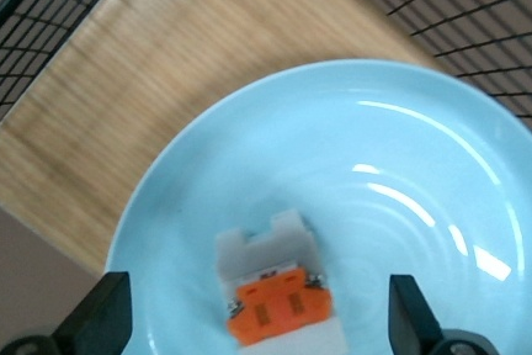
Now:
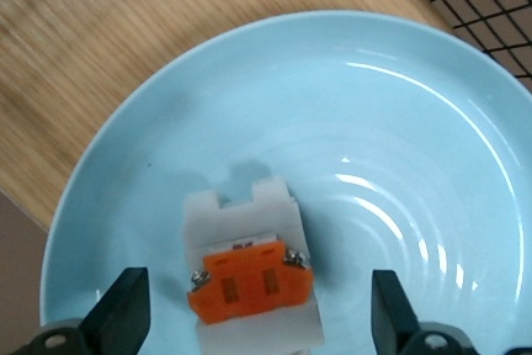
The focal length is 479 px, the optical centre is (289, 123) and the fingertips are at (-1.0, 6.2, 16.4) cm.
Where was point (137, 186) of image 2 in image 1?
[172, 231]
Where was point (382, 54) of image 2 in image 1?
[376, 91]
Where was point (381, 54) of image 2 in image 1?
[375, 91]
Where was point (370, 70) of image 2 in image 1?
[366, 106]
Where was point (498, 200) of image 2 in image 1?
[494, 207]
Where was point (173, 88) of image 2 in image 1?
[193, 144]
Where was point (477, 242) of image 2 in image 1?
[478, 246]
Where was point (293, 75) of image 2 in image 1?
[298, 119]
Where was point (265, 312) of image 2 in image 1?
[294, 330]
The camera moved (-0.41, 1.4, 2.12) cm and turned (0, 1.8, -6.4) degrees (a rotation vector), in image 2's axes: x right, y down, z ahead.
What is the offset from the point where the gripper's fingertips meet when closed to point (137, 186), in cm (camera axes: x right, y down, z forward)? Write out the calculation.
Same point in image 1: (172, 231)
Lens distortion: small
With the camera's turn undone = (172, 231) rotated by (0, -1.8, 6.4) degrees = (145, 217)
Disparity in y = 217 - 186 = 31 px
Pixels from centre = 217 - 123 = 94 px
Depth = (focal length * move down - pixels from centre * move ahead) / disparity = (479 * 1.4 - 94 * 2.12) / 31 = (670.6 - 199.28) / 31 = 471.32 / 31 = 15.2 cm
Right of the camera = (x - centre x) * depth / focal length = (137 - 289) * 15.2 / 479 = -4.8 cm
Down from the camera = (y - centre y) * depth / focal length = (186 - 123) * 15.2 / 479 = 2.0 cm
From the fingertips = (right, down, depth) - fingertips = (-4.8, 2.0, 15.2) - (-1.0, 6.2, 16.4) = (-3.8, -4.2, -1.2) cm
Between the fingers? no
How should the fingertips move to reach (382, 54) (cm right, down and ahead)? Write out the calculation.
Same point in image 1: (376, 91)
Lens distortion: small
With the camera's turn undone = (376, 91) rotated by (0, -1.8, 6.4) degrees = (364, 100)
Disparity in y = 100 - 54 = 46 px
Pixels from centre = 100 - 123 = -23 px
Depth = (focal length * move down - pixels from centre * move ahead) / disparity = (479 * 1.4 - (-23) * 2.12) / 46 = (670.6 - (-48.76)) / 46 = 719.36 / 46 = 15.6 cm
Right of the camera = (x - centre x) * depth / focal length = (382 - 289) * 15.6 / 479 = 3.0 cm
Down from the camera = (y - centre y) * depth / focal length = (54 - 123) * 15.6 / 479 = -2.2 cm
From the fingertips = (right, down, depth) - fingertips = (3.0, -2.2, 15.6) - (-1.0, 6.2, 16.4) = (4.0, -8.4, -0.8) cm
Between the fingers? no
